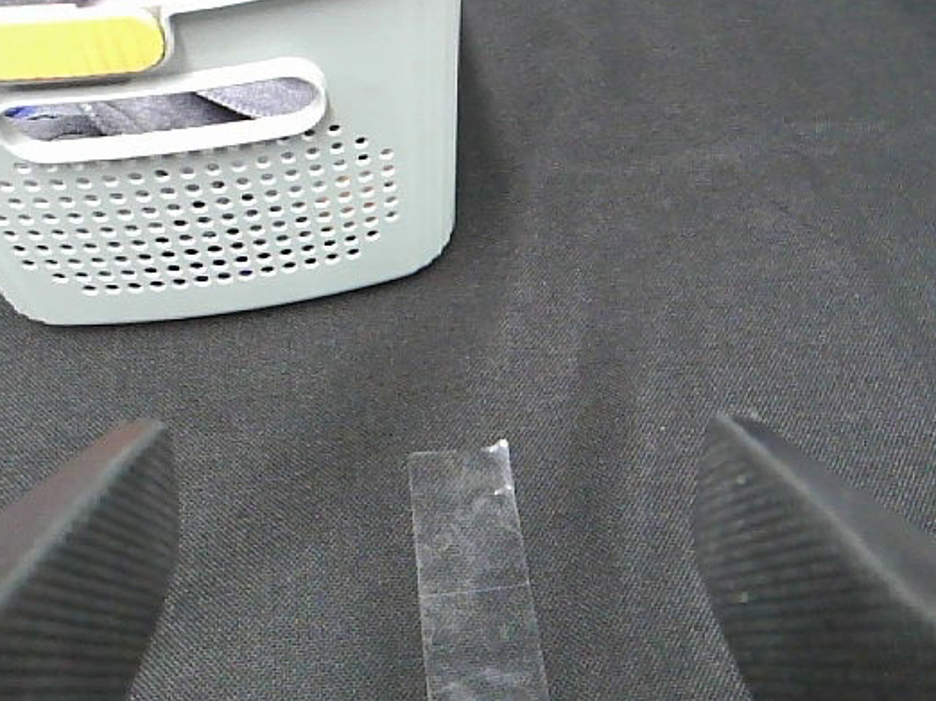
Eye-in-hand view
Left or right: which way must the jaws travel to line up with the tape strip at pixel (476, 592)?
right
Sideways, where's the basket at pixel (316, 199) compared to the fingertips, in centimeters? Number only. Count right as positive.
-4.7
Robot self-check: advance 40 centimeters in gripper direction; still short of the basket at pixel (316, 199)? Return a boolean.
false
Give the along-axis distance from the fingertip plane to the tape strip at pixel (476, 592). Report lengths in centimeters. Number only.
17.8
